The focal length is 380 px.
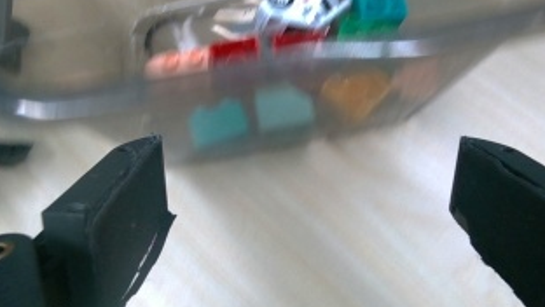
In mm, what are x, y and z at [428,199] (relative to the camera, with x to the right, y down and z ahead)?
(97, 29, 237)

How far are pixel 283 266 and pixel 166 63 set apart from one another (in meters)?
0.144

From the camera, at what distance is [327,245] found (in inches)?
9.03

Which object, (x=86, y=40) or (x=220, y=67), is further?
(x=86, y=40)

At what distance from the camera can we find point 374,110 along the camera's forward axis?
22.1 centimetres

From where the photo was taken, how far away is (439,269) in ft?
0.736

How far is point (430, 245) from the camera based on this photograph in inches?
9.01

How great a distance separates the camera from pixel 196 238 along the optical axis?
0.231m

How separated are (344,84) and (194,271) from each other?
139 mm

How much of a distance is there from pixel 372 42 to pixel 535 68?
212 mm

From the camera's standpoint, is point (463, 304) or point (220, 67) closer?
point (220, 67)

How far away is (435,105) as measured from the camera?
0.840 ft

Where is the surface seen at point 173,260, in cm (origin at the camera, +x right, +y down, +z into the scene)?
(-5.8, 6.3, 22.8)

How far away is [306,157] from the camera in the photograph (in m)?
0.246

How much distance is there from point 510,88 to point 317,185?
0.507ft

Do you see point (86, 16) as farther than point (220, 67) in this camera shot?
Yes

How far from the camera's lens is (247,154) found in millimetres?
246
